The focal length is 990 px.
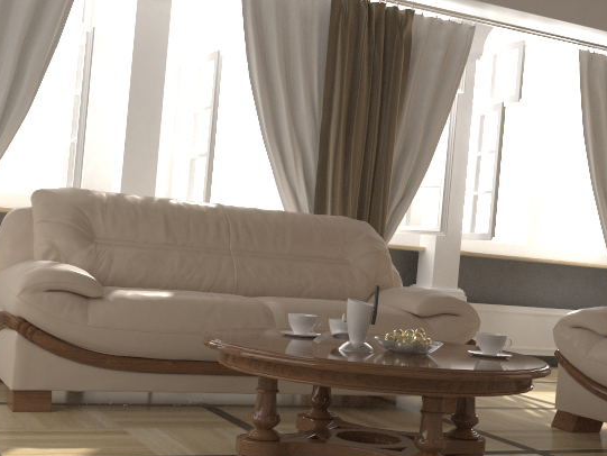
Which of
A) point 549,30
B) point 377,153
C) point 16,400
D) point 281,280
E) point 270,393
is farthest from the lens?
point 549,30

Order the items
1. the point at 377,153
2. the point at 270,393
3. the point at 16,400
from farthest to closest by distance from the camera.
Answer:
1. the point at 377,153
2. the point at 16,400
3. the point at 270,393

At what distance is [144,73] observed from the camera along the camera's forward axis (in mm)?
5722

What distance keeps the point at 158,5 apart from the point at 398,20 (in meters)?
1.40

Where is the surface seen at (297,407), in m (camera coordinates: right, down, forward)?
(-0.02, 0.80, 4.43)

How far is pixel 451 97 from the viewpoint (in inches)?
242

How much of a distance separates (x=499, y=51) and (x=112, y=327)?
154 inches

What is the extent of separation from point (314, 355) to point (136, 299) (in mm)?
1304

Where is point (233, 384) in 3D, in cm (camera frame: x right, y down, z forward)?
(-29, 65, 414)

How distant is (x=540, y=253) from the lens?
7495mm

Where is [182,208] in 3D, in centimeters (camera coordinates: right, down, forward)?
(-57, -9, 475)

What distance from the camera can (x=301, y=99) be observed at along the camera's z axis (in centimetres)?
573

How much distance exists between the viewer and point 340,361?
9.20 ft

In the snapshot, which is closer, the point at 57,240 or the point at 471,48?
the point at 57,240

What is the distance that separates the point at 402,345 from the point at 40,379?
1491mm

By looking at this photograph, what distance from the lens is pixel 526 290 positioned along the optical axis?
731 centimetres

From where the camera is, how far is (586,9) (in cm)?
637

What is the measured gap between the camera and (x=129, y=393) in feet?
14.6

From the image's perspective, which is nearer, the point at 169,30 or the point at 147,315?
the point at 147,315

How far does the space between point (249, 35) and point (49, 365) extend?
2476 mm

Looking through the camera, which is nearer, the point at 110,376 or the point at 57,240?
the point at 110,376

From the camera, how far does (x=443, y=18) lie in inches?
257

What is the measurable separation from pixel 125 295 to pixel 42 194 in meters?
0.85
